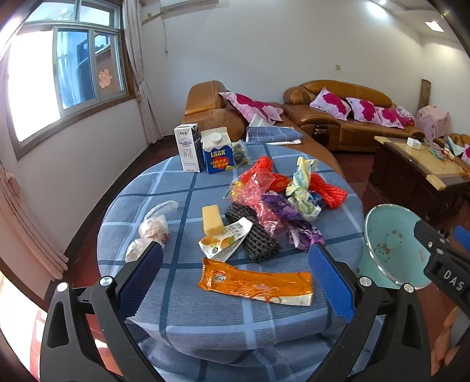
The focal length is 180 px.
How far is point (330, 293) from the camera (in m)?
0.074
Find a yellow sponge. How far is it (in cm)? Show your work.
Pixel: (212, 219)
Edges: (202, 222), (222, 219)
Size in pixels = √((222 − 202)² + (222 − 219)²) = 20 px
Actual size ≈ 3.0 cm
Distance from the camera = focal length × actual size ÷ size in pixels = 180 × 3.0 ÷ 20 = 27.0 cm
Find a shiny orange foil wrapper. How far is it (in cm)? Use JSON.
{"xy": [256, 285], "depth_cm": 20.0}
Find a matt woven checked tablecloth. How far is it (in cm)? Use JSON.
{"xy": [176, 317], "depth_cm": 17.5}
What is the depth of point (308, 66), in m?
2.019
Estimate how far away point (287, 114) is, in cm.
201.7
